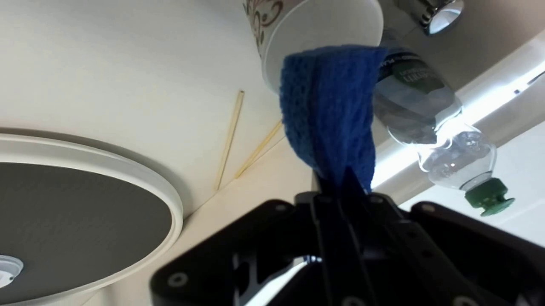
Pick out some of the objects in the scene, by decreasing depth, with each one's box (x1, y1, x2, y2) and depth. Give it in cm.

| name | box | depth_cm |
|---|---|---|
| round gray lid | [0, 255, 24, 288] | 45.2 |
| wooden chopstick | [214, 91, 244, 191] | 40.0 |
| clear dish soap bottle | [373, 29, 514, 216] | 28.5 |
| white paper cup | [242, 0, 383, 93] | 18.5 |

